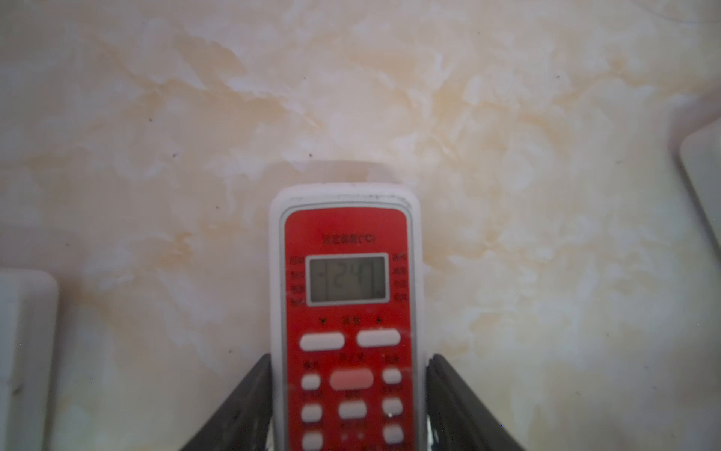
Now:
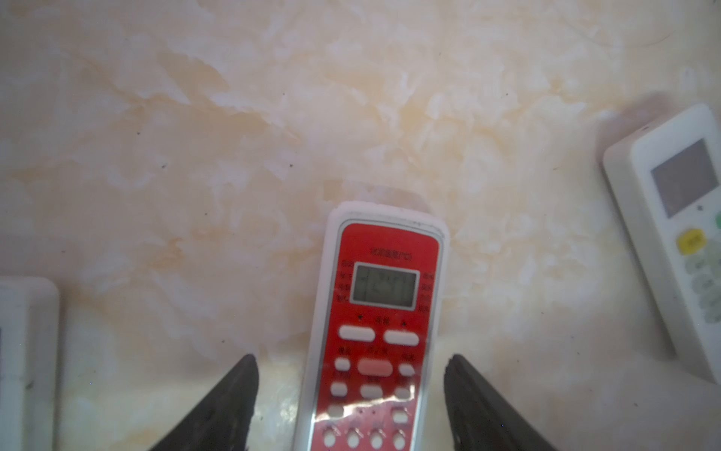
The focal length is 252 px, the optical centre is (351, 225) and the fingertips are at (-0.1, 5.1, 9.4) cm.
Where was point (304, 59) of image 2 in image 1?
[327, 41]
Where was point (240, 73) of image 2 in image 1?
[258, 57]
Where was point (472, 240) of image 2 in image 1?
[519, 244]
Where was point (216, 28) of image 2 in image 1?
[235, 11]
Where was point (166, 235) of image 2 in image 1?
[173, 229]
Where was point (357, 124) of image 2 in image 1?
[384, 110]
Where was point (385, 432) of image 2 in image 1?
out of view
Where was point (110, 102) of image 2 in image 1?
[123, 87]
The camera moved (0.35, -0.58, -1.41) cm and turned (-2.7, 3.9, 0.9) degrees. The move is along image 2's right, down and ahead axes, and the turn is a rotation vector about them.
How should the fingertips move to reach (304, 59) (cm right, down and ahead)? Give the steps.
Match in image 1: (327, 41)
Lens distortion: small
Without the rotation = (327, 41) rotated by (2.7, -3.9, -0.9) degrees = (305, 21)
Disparity in y = 21 - 59 = -38 px
Pixels from centre = 21 - 225 = -204 px
Depth = (focal length × move down - pixels from centre × move ahead) / disparity = (252 × (-0.58) - (-204) × (-1.41)) / (-38) = (-146.16 - 287.64) / (-38) = -433.8 / (-38) = 11.4 cm
Right of the camera ≈ -2.1 cm
Down from the camera ≈ -7.0 cm
Offset = (right, down, depth) - fingertips = (-2.1, -7.0, 11.4) - (-0.1, 5.1, 9.4) = (-2.0, -12.1, 2.0) cm
Between the fingers? no
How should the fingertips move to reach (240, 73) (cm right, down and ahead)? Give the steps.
Match in image 1: (258, 57)
Lens distortion: small
Without the rotation = (258, 57) rotated by (2.7, -3.9, -0.9) degrees = (231, 36)
Disparity in y = 36 - 73 = -37 px
Pixels from centre = 36 - 225 = -189 px
Depth = (focal length × move down - pixels from centre × move ahead) / disparity = (252 × (-0.58) - (-189) × (-1.41)) / (-37) = (-146.16 - 266.49) / (-37) = -412.65 / (-37) = 11.2 cm
Right of the camera ≈ -4.9 cm
Down from the camera ≈ -6.3 cm
Offset = (right, down, depth) - fingertips = (-4.9, -6.3, 11.2) - (-0.1, 5.1, 9.4) = (-4.8, -11.4, 1.8) cm
Between the fingers? no
